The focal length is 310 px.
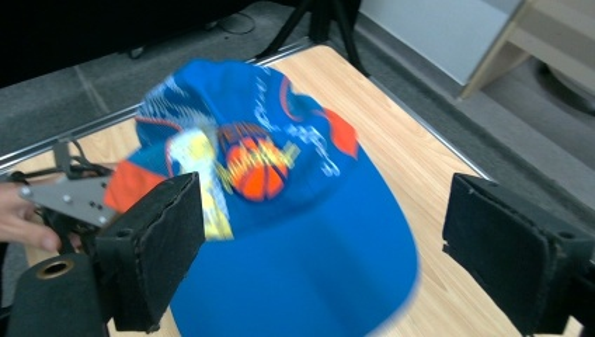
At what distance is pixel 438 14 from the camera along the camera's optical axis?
53.56 inches

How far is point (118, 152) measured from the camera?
468mm

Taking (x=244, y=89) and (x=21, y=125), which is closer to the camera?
(x=244, y=89)

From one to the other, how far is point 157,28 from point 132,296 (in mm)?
1590

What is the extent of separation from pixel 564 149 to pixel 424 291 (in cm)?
143.9

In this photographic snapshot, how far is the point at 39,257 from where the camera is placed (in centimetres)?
37.7

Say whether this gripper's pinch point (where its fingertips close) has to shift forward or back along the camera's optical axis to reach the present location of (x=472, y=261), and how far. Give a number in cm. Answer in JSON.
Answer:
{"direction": "back", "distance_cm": 2.9}

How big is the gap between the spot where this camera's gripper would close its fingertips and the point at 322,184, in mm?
64

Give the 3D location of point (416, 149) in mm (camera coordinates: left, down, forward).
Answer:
(-200, -31, 512)

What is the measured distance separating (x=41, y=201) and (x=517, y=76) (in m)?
2.023

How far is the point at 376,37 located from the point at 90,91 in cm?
144.9

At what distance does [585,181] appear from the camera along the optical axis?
1.262 metres

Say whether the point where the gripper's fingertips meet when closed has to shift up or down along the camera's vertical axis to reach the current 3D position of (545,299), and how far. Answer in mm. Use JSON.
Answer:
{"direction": "down", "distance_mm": 20}

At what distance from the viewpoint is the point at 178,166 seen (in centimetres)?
18.4

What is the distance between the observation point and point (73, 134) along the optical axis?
121.2 cm

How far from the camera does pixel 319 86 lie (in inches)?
22.92

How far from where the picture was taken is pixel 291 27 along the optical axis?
1.452 meters

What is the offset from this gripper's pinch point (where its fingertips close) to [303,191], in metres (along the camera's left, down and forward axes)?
(0.005, 0.006, 0.056)

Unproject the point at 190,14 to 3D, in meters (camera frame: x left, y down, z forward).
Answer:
(0.504, -0.725, 1.433)

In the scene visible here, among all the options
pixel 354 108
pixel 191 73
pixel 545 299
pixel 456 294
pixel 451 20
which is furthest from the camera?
pixel 451 20

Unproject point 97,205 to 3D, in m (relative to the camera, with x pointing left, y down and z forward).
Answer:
(0.193, 0.036, 0.293)

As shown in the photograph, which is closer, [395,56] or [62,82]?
[62,82]

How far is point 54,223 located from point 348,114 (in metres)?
0.442

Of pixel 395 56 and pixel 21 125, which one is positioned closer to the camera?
pixel 21 125

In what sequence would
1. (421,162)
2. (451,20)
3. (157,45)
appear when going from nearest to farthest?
(421,162) → (451,20) → (157,45)

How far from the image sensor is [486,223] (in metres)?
0.077

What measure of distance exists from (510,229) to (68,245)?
37.9cm
